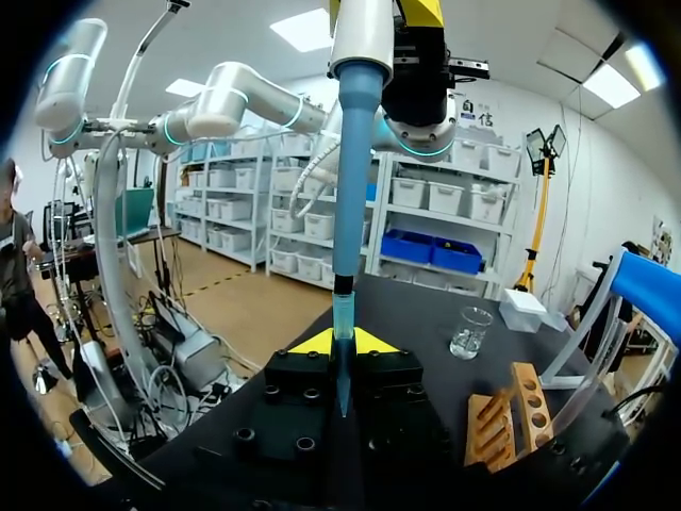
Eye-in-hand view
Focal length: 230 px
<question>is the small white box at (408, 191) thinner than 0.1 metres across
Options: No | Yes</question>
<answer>No</answer>
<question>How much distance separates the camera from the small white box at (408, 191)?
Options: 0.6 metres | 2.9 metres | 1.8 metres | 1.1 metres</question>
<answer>1.8 metres</answer>
